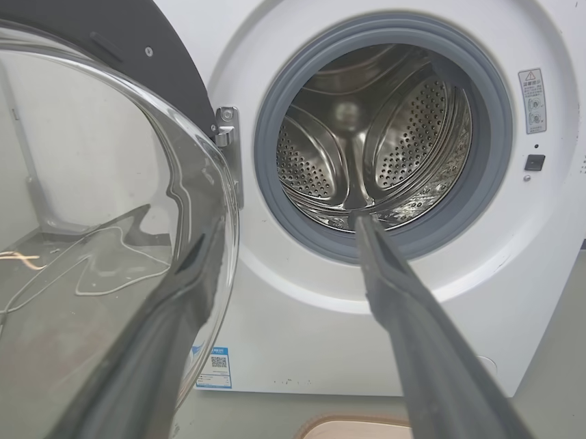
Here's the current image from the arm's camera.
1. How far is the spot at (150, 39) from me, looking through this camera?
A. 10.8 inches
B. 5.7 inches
A
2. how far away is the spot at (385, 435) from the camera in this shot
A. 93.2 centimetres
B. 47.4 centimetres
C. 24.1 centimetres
B
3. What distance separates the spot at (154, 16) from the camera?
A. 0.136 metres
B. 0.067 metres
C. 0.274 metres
C
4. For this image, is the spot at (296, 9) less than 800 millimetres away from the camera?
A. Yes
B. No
A
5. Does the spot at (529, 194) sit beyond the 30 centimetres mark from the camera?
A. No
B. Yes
B
